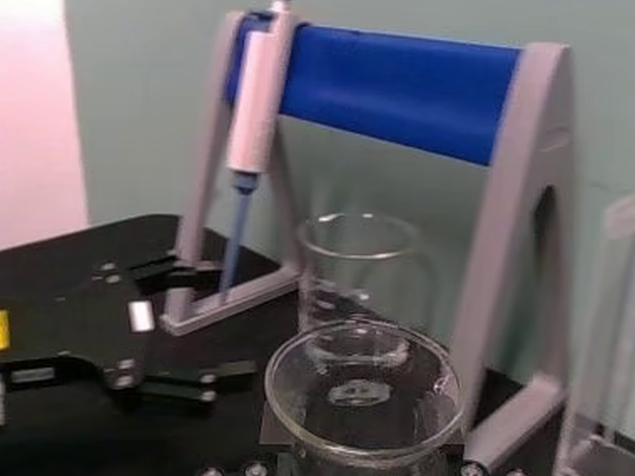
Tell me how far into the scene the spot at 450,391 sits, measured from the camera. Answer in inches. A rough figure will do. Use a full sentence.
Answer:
Seen from the camera, the spot at 450,391 lies at a depth of 6 inches.
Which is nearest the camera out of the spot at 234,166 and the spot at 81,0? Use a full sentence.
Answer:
Of the spot at 234,166 and the spot at 81,0, the one in front from the camera's view is the spot at 234,166.
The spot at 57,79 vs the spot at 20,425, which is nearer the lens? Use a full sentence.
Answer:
Depth-wise, of the spot at 57,79 and the spot at 20,425, the nearer is the spot at 20,425.
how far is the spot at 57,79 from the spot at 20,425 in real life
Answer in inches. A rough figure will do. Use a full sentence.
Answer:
The spot at 20,425 and the spot at 57,79 sit about 26 inches from each other.
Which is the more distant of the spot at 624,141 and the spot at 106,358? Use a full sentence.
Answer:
Measured from the camera, the farther of the spot at 624,141 and the spot at 106,358 is the spot at 624,141.
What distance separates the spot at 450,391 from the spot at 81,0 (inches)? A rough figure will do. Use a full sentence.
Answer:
The estimated distance from the spot at 81,0 to the spot at 450,391 is 37 inches.
